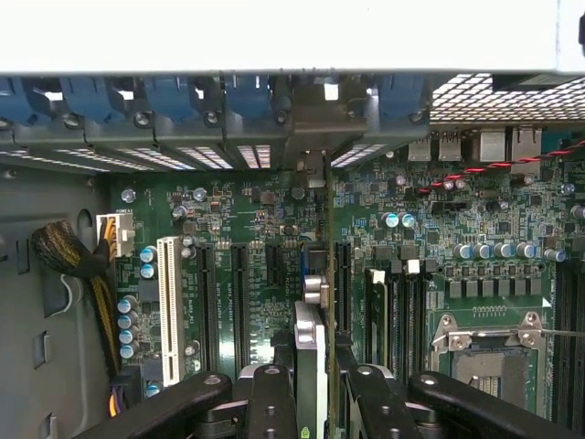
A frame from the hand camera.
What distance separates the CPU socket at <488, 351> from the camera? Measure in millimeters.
Depth: 227 mm.
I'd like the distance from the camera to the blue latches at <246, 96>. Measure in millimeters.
Close to 95 mm.
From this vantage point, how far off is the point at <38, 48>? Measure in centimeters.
About 6.3 cm from the camera.
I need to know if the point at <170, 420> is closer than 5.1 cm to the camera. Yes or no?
no
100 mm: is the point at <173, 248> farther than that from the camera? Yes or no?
yes
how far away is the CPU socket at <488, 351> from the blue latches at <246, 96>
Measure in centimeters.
They're about 22.3 cm apart.
